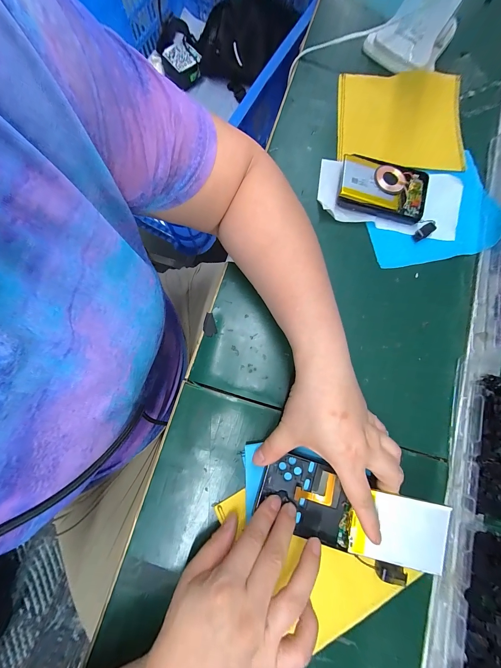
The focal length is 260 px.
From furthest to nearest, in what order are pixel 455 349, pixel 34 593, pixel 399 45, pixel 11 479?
pixel 34 593 > pixel 399 45 > pixel 455 349 > pixel 11 479

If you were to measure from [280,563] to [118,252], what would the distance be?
0.931 ft

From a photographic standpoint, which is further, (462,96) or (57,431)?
(462,96)

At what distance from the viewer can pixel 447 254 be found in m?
0.329

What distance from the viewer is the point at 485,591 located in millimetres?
246

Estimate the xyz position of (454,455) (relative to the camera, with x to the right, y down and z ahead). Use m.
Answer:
(0.219, 0.130, 0.279)

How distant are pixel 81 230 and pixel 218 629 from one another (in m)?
0.297

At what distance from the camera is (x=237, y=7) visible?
566 mm

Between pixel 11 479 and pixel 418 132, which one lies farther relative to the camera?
pixel 418 132

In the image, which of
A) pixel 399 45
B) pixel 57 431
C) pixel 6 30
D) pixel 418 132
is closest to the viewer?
pixel 6 30

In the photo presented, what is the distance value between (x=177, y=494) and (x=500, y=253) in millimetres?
462

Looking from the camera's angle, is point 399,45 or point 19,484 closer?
point 19,484

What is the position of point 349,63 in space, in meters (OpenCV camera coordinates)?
(0.146, -0.397, 0.382)

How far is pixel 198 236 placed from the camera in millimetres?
495

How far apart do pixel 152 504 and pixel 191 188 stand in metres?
0.304

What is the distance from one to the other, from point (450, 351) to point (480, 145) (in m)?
0.299

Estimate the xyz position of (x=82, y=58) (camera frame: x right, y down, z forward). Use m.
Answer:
(-0.089, -0.147, 0.138)

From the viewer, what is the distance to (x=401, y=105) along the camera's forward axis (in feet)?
1.286

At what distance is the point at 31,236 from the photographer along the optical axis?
0.491 ft

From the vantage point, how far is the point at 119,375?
0.236 metres

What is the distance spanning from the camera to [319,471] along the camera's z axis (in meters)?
0.265

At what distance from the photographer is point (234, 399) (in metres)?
0.291

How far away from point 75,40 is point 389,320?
0.341 metres
